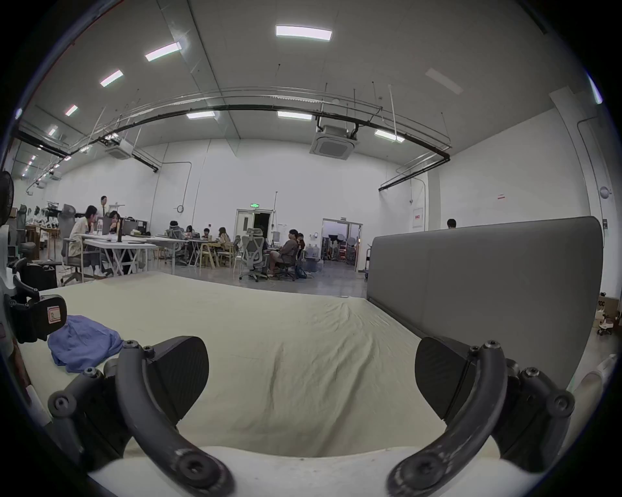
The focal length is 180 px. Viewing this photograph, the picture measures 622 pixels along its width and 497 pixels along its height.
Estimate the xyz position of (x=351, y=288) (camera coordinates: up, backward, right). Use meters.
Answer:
(-1.011, -4.499, 1.019)

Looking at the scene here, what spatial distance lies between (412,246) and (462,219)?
6.768 m

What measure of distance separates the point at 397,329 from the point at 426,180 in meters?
8.337

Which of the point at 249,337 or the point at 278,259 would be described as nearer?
the point at 249,337

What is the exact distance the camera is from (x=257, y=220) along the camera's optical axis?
279.73 inches

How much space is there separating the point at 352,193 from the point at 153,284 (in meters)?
7.754

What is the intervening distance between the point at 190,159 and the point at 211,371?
913.9 centimetres

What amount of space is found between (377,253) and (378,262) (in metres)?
0.077

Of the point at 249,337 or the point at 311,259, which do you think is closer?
the point at 249,337

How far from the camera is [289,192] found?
7277 mm

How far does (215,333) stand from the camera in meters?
0.613

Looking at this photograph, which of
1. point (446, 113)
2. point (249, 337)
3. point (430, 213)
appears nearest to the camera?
point (249, 337)

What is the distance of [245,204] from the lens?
276.63 inches

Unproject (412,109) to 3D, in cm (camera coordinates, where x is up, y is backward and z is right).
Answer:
(416.6, -389.5, 304.7)

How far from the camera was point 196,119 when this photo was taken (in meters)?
5.004

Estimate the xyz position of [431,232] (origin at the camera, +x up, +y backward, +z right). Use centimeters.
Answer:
(7.9, -75.4, 57.2)

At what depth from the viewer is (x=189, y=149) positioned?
21.270ft

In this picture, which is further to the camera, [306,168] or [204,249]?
[306,168]

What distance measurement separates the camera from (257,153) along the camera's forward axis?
7.007 m

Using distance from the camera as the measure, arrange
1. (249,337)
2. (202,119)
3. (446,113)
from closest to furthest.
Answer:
1. (249,337)
2. (446,113)
3. (202,119)

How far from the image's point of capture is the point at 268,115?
5375 millimetres

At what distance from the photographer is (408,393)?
13.94 inches

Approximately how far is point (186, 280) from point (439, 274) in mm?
1726
